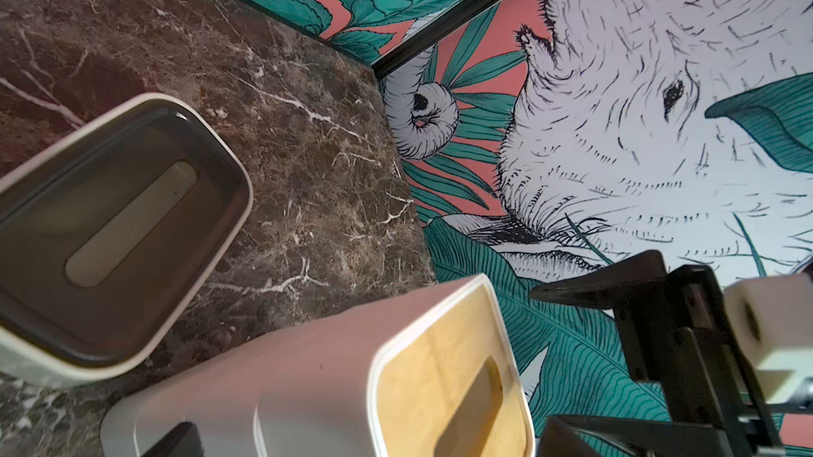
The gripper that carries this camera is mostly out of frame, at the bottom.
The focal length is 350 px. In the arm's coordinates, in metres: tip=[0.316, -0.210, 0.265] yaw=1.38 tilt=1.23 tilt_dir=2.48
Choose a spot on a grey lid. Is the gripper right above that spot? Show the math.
Grey lid: pixel (77, 258)
Spot straight below the gripper: (68, 452)
Error right in the picture ≈ -0.047 m (measured in the arm's xy plane; from this camera angle, the point appears right of the landing spot)
Error up in the picture ≈ 0.095 m
Picture right, in the arm's axes = (cos(yaw), sin(yaw)) = (cos(1.38), sin(1.38)) = (0.190, 0.982)
Picture up, in the arm's axes = (-sin(yaw), cos(yaw)) = (-0.982, 0.190)
Move = error right × picture right + error up × picture up = -0.047 × (0.190, 0.982) + 0.095 × (-0.982, 0.190) = (-0.102, -0.028) m
Goal = tip + move = (0.316, -0.210) + (-0.102, -0.028) = (0.214, -0.238) m
Length of the move = √((-0.102)² + (-0.028)²) = 0.106 m
Lined up (within 0.02 m)? 0.106 ≥ 0.02, so no
